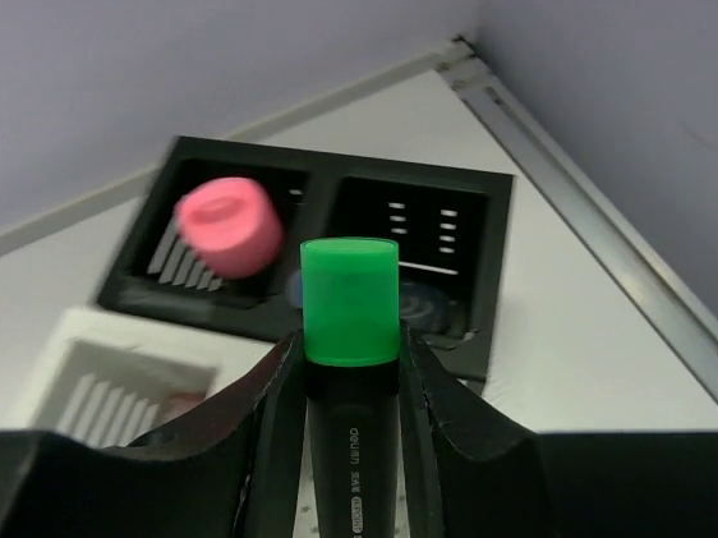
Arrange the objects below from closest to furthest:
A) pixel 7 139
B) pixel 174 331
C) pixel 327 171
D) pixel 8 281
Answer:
pixel 174 331
pixel 327 171
pixel 7 139
pixel 8 281

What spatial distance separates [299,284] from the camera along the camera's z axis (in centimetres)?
22.6

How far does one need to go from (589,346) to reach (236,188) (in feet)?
0.811

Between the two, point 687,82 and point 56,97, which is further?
point 56,97

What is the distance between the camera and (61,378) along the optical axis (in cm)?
22.4

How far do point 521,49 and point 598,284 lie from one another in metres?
0.231

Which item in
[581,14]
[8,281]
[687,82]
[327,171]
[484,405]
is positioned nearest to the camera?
[484,405]

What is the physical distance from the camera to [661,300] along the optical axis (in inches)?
13.62

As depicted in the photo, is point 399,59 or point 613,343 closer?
point 613,343

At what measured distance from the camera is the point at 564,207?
1.291ft

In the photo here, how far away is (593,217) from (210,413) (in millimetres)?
371

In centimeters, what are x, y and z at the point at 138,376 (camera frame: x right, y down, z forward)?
(-11.1, 5.4, 25.6)

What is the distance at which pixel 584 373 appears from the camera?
0.321 metres

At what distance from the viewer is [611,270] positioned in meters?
0.360

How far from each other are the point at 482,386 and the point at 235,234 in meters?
0.123

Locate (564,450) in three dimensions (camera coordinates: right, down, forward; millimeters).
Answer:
(14, 12, 33)

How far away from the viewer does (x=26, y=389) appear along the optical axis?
0.721 ft

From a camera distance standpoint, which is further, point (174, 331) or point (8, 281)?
point (8, 281)

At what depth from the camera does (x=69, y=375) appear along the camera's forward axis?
0.227 m

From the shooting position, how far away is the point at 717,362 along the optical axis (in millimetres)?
317

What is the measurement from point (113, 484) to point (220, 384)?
0.178 meters

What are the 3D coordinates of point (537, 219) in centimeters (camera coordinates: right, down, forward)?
(13.6, -3.8, 38.3)

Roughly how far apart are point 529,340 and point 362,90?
0.283 metres
